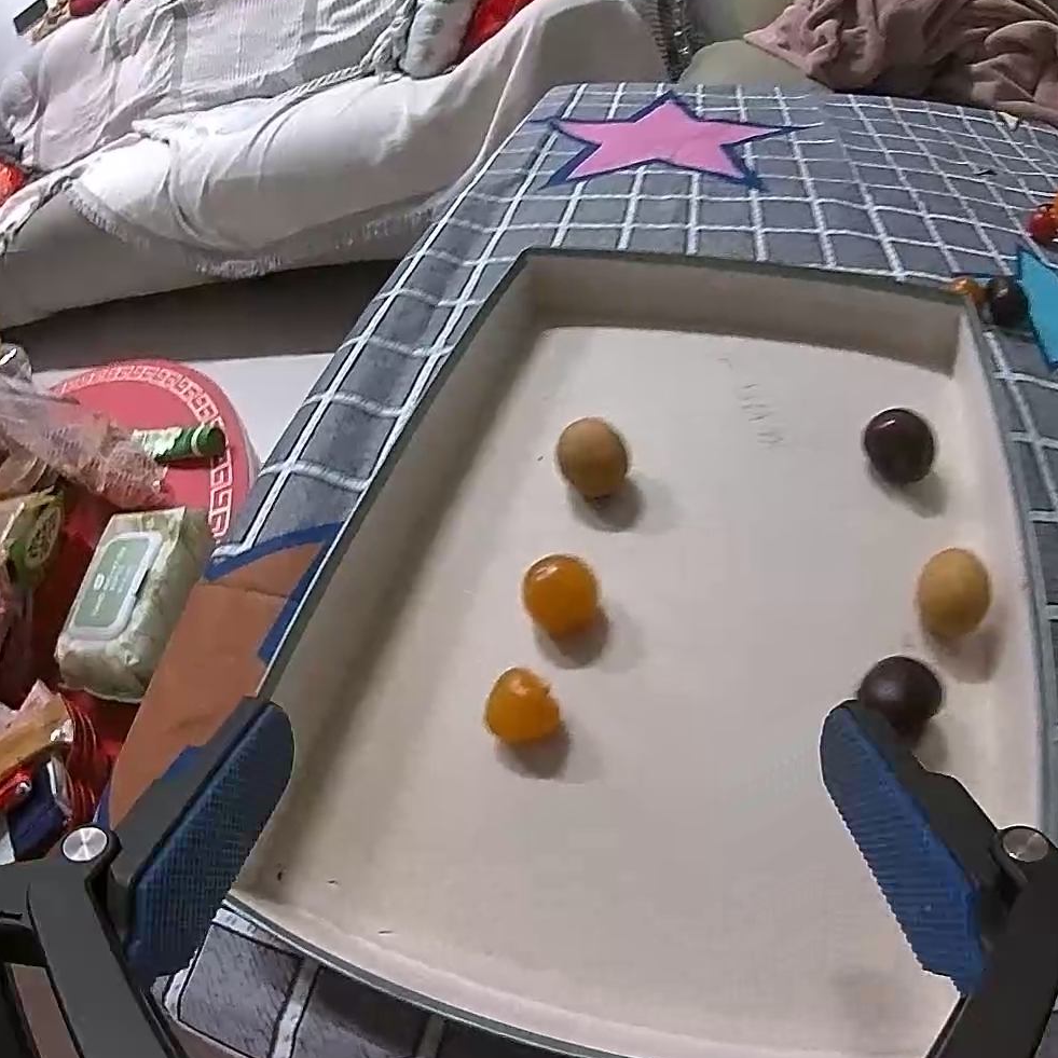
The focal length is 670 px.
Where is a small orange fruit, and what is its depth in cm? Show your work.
Position in the image: (523, 710)
Edge pixels: (501, 675), (534, 740)
Size in the image = sqrt((534 - 501)**2 + (740 - 675)**2) = 73 px
Real size ~ 2.0 cm
Depth = focal length * real size / size in the image = 670 * 2.0 / 73 = 18.4 cm
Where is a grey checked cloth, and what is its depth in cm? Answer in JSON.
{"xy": [906, 189], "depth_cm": 38.5}
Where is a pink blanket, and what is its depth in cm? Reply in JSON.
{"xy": [888, 18], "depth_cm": 67.6}
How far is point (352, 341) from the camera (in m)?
0.316
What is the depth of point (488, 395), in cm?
27.7
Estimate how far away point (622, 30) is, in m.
0.772
